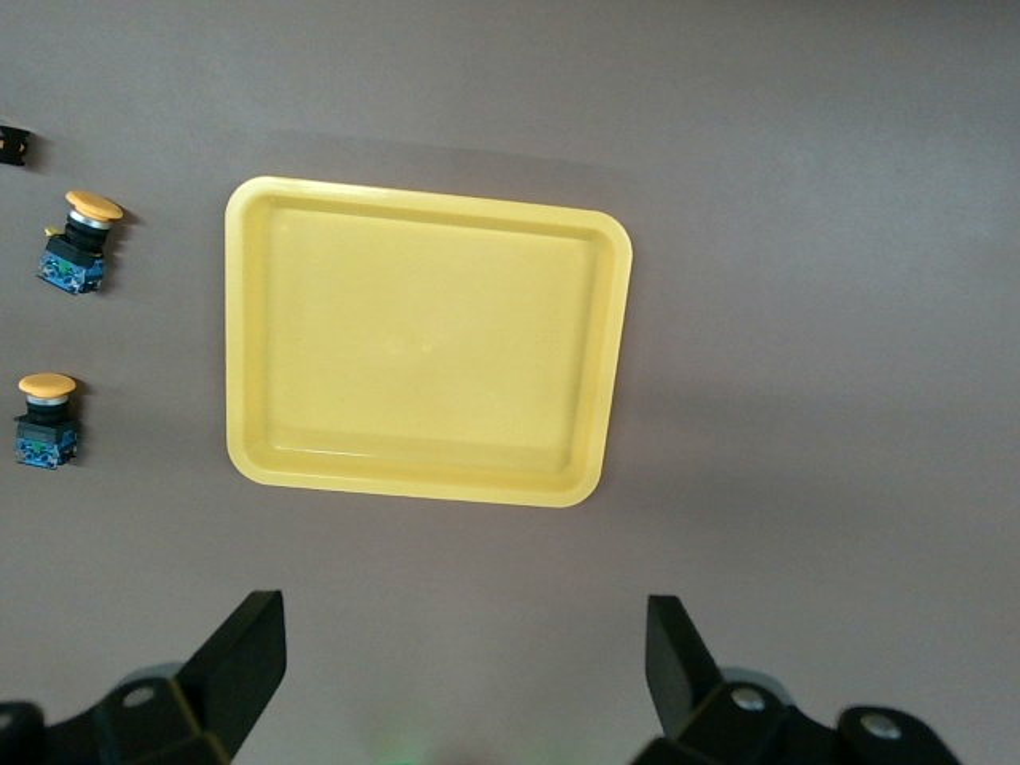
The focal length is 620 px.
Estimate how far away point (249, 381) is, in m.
0.54
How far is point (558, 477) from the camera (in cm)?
58.1
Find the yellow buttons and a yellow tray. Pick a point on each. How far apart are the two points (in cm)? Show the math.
Yellow buttons: pixel (43, 418), depth ≈ 52.8 cm
Yellow tray: pixel (239, 351), depth ≈ 52.5 cm
Difference in the image plane ≈ 18.2 cm
Depth difference = 52.8 - 52.5 = 0.3 cm
Distance = sqrt(difference in the image plane^2 + depth difference^2) = sqrt(18.2^2 + 0.3^2) = 18.2 cm
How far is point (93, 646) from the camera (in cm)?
61.0
